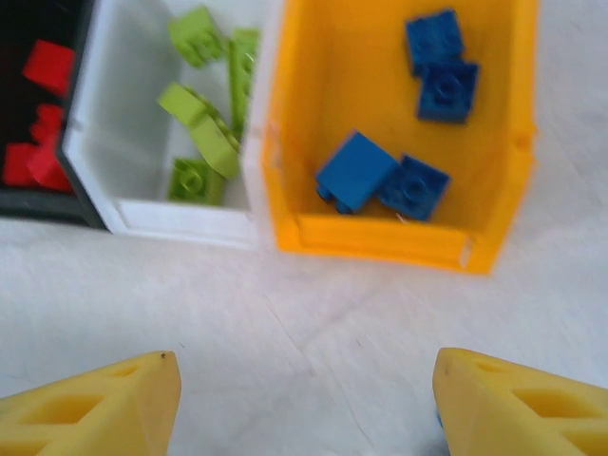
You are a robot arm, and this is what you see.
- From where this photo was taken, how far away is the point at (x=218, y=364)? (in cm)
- 25.6cm
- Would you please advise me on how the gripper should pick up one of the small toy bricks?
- Please grip the brick gently by two opposite sides and lift it straight up so it clears the container's walls.
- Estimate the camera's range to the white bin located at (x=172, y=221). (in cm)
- 23.5cm
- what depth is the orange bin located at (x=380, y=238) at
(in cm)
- 20.3cm
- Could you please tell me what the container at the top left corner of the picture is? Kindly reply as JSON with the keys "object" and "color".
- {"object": "bin", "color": "black"}
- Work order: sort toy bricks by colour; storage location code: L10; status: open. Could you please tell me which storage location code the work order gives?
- The storage location code in the work order is L10.
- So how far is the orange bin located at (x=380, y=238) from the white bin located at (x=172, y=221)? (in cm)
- 12.9cm
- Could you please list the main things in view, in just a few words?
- Bins, toy bricks, gripper fingers, pale marbled surface.
